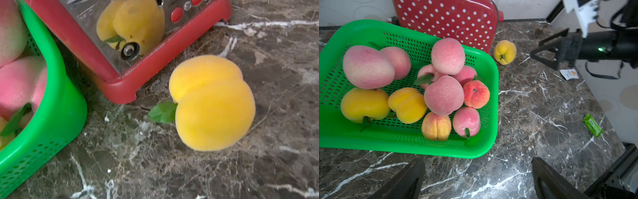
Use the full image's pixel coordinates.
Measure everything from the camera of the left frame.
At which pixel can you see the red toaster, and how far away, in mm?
[76, 1], 147 mm

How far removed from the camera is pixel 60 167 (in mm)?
276

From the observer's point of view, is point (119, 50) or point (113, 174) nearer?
point (119, 50)

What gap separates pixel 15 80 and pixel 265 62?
265 millimetres

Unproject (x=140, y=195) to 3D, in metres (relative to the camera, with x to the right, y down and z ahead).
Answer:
(-0.018, 0.093, 0.237)

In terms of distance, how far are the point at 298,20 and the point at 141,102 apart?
208mm

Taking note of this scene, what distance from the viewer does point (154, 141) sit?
0.815ft

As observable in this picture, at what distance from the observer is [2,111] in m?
0.231

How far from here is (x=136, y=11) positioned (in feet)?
0.583

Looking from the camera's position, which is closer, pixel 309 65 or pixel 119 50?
pixel 119 50

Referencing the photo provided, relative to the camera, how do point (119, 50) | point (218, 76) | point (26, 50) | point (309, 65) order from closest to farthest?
point (218, 76) < point (119, 50) < point (309, 65) < point (26, 50)

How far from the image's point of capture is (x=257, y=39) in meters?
0.243

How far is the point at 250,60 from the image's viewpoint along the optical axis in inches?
9.42

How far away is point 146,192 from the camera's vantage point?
236 mm

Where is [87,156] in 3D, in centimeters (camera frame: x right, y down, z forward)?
(-8.3, 6.2, 26.8)

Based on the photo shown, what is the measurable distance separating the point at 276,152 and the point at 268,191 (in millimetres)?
34

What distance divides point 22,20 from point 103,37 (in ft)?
0.382

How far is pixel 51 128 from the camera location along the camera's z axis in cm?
21.7
